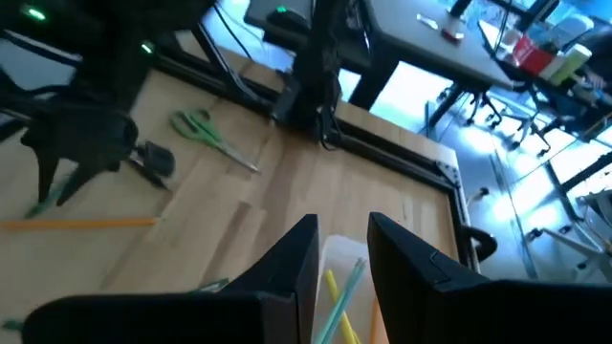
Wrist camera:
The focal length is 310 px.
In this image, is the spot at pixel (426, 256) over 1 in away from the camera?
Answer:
yes
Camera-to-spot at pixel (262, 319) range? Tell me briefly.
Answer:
1.5 in, roughly.
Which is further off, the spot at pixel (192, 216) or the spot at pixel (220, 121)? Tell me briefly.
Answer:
The spot at pixel (220, 121) is further away.
